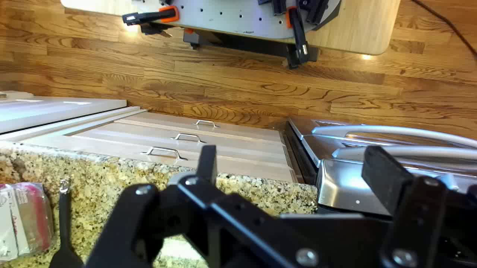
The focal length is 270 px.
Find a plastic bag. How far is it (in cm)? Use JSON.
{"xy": [27, 233], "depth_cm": 61.4}
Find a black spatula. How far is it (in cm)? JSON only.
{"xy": [67, 257], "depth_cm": 67.4}
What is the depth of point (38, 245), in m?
0.636
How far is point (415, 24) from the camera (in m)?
1.403
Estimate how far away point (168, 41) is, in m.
1.507
